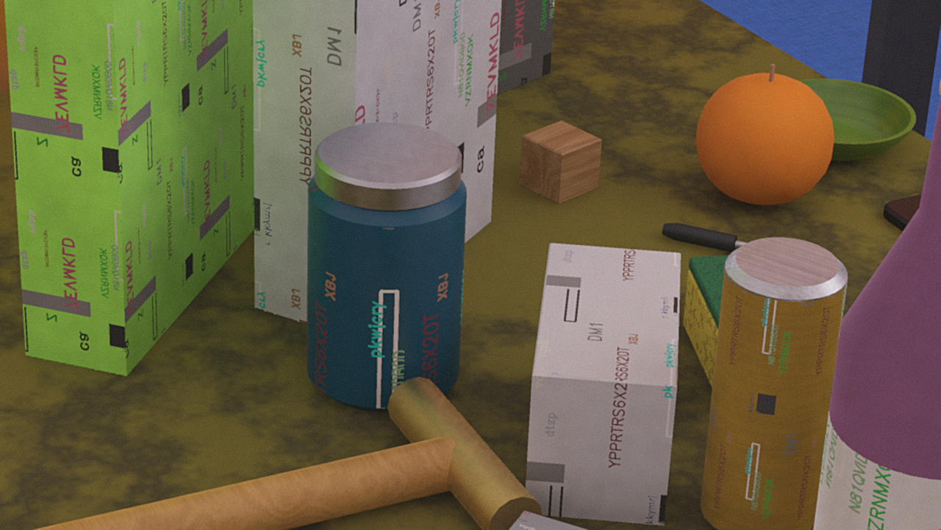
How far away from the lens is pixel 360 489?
1.059 meters

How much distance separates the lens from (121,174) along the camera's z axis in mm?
1120

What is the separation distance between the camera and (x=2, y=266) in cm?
126.6

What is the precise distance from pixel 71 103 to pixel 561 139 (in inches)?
13.58

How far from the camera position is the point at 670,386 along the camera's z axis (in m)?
1.039

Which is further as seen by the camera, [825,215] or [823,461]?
[825,215]

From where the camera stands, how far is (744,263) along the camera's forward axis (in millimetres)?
1017

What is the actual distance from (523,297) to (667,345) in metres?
0.199

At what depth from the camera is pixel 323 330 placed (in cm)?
113.7

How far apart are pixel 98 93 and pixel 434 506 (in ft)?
0.812

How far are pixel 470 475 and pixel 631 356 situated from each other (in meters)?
0.090

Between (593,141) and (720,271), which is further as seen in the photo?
(593,141)

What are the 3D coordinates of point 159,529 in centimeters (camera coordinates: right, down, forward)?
(-13.5, 11.5, 102.2)

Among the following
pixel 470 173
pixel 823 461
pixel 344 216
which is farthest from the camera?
pixel 470 173

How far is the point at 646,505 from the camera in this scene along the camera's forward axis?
1.070 metres

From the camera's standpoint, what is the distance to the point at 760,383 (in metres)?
1.020

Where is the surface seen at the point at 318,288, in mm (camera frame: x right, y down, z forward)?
(-73, 11, 1130)
